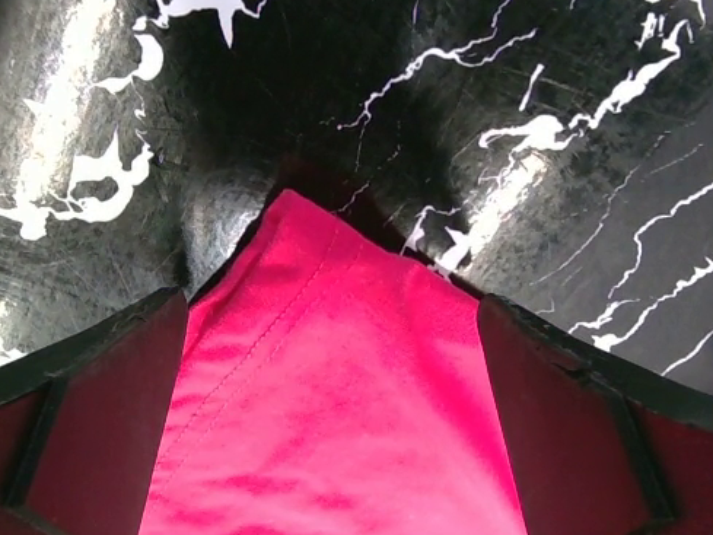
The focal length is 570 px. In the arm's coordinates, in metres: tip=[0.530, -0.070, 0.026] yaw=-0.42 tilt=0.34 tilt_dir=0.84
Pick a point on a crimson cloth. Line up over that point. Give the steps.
Crimson cloth: pixel (333, 440)
Going straight down, the gripper lands at: (333, 307)
Error right in the image ≈ 0.002 m
Error up in the image ≈ -0.065 m
Image right, in the arm's axes = (cos(yaw), sin(yaw)) = (cos(-0.42), sin(-0.42)) = (0.913, -0.408)
Image up, in the arm's axes = (-sin(yaw), cos(yaw)) = (0.408, 0.913)
Move = error right × image right + error up × image up = 0.002 × (0.913, -0.408) + (-0.065) × (0.408, 0.913) = (-0.025, -0.060) m
Goal = tip + move = (0.530, -0.070) + (-0.025, -0.060) = (0.505, -0.130) m
Distance to move = √((-0.025)² + (-0.060)²) = 0.065 m
Lined up before moving (within 0.02 m)? 0.065 ≥ 0.02, so no
